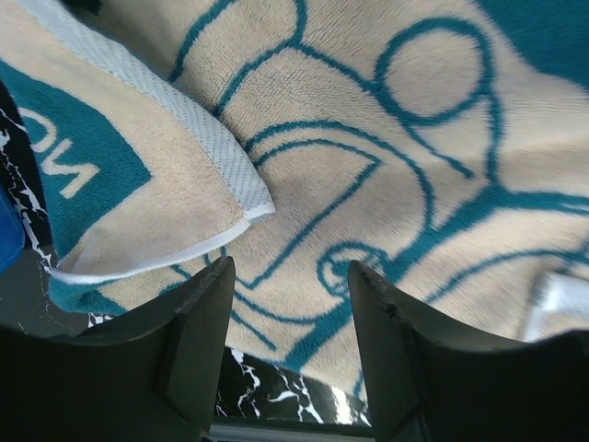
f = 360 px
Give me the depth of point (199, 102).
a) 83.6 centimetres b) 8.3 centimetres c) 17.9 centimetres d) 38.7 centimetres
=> c
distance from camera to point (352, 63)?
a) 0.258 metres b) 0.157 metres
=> b
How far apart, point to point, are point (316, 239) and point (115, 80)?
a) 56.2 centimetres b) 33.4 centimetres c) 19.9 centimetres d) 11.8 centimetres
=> d
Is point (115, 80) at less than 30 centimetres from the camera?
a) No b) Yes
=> b
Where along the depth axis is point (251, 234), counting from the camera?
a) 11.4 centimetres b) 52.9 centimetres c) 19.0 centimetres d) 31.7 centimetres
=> c
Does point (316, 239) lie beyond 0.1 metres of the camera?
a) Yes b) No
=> a
